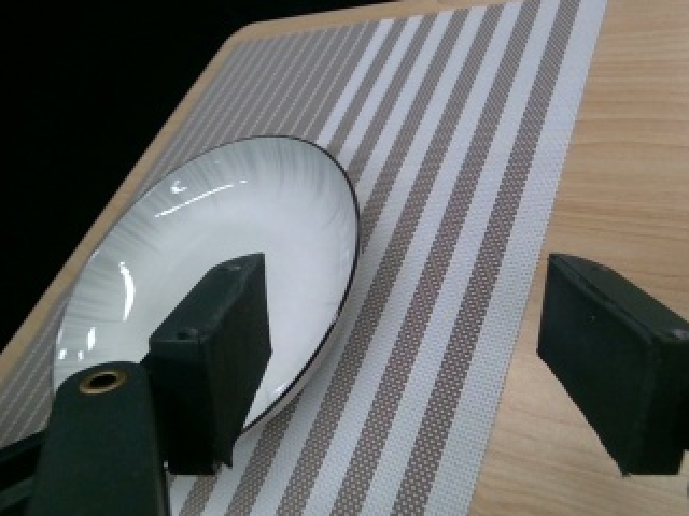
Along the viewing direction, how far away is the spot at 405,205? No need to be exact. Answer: That's 234 mm.
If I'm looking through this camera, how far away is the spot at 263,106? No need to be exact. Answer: Roughly 343 mm from the viewpoint.
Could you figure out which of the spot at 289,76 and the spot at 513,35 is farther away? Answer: It would be the spot at 289,76.
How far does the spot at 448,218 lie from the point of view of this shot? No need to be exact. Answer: Around 219 mm.
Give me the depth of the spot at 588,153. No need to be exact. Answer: Its depth is about 203 mm.
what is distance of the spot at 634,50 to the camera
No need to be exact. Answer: 219 mm, roughly.
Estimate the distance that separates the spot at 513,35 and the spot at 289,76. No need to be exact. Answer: Looks like 161 mm.
